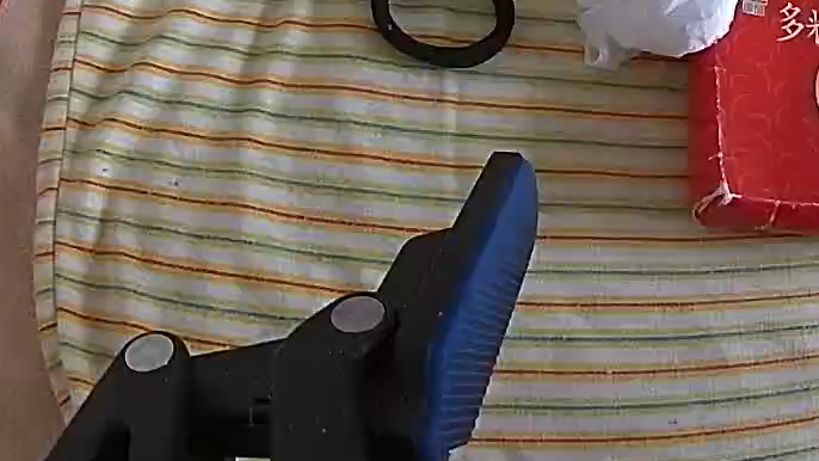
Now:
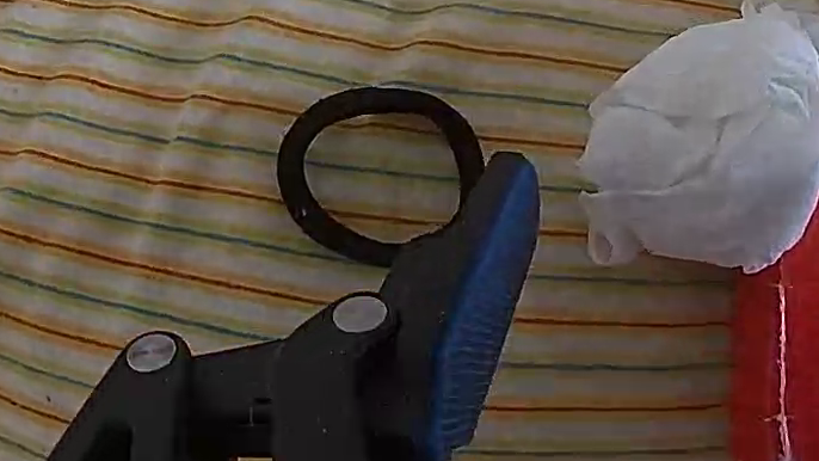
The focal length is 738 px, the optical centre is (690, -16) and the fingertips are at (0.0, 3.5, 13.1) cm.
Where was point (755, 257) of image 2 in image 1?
[695, 39]
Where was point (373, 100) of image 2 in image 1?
out of view
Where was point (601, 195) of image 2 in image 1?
[591, 12]
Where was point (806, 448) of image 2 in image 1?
[742, 183]
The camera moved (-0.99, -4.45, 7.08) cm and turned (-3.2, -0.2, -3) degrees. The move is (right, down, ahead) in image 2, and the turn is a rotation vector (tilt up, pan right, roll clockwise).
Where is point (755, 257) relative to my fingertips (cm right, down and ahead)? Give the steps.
In image 1: (695, 39)
Lens distortion: small
Without the rotation = (695, 39) rotated by (3.2, 0.2, 3) degrees = (696, -2)
Disparity in y = -2 - 257 = -259 px
Pixels from centre = -2 - (-16) = 14 px
Depth = (focal length × move down - pixels from centre × move ahead) / disparity = (738 × (-4.45) - 14 × 7.08) / (-259) = (-3284.1 - 99.12) / (-259) = -3383.22 / (-259) = 13.1 cm
Right of the camera ≈ 1.2 cm
Down from the camera ≈ 5.1 cm
Offset = (right, down, depth) - fingertips = (1.2, 5.1, 13.1) - (0.0, 3.5, 13.1) = (1.2, 1.6, 0.0) cm
Between the fingers? maybe
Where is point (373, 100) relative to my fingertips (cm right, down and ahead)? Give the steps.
In image 1: out of view, so can't triangulate
Estimated depth ≈ 13.1 cm
Right of the camera ≈ -6.1 cm
Down from the camera ≈ 2.2 cm
Offset = (right, down, depth) - fingertips = (-6.1, 2.2, 13.1) - (0.0, 3.5, 13.1) = (-6.1, -1.3, 0.0) cm
Between the fingers? no
